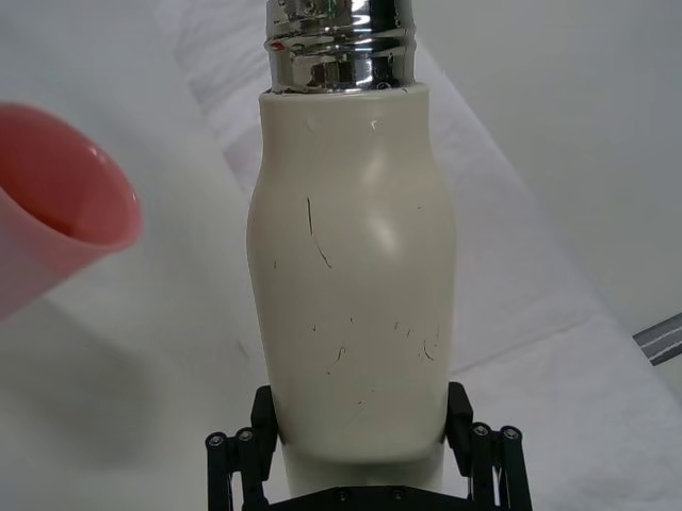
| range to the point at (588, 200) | 24.5 in |
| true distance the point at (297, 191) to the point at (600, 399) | 19.3 in |
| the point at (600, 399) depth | 18.3 in |
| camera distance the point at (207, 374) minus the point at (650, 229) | -12.3 in |
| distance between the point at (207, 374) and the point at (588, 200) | 23.1 in |
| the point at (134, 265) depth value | 11.9 in |
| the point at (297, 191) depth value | 4.5 in |
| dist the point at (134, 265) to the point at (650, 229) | 26.9 in |
